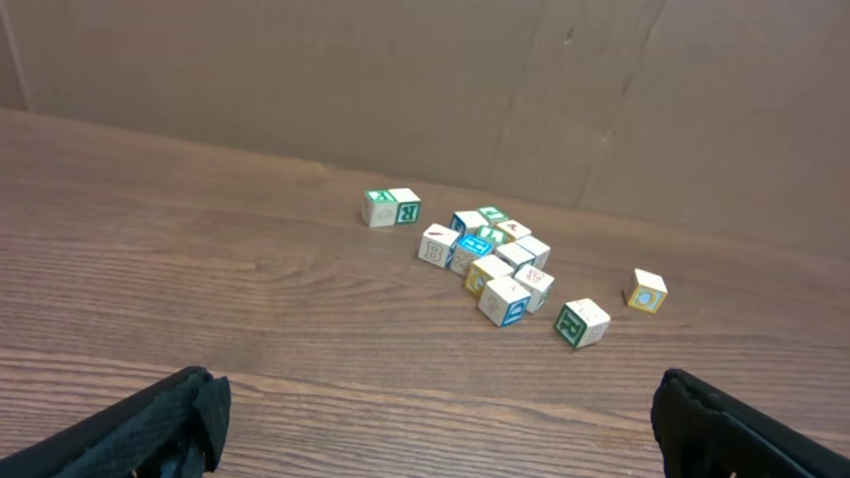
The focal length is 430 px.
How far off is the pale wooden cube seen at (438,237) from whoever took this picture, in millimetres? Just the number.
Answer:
426
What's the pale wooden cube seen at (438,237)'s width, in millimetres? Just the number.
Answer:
35
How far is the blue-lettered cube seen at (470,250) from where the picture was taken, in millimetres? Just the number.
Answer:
416
